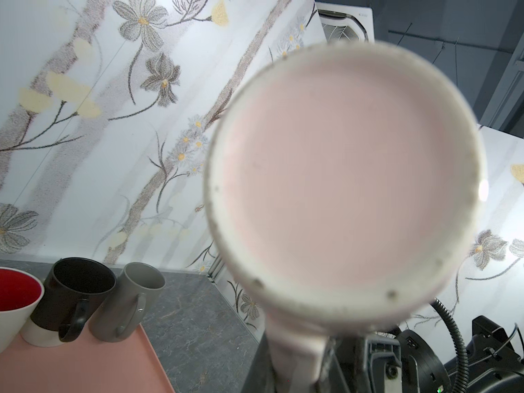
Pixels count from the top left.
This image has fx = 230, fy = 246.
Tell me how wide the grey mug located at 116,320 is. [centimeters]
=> 7.2 cm
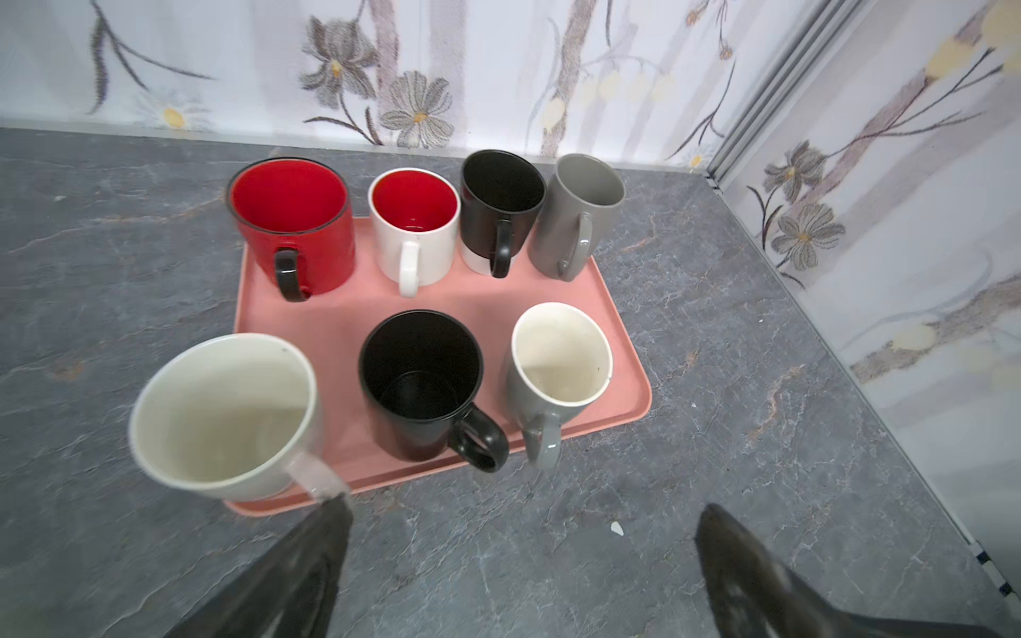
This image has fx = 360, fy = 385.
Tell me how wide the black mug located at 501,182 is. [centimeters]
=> 7.5 cm
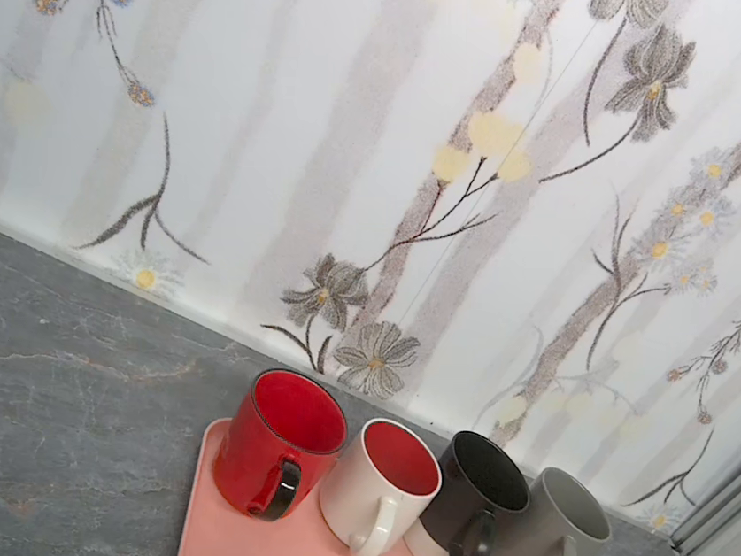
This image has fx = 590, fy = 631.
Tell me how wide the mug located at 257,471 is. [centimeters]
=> 8.3 cm
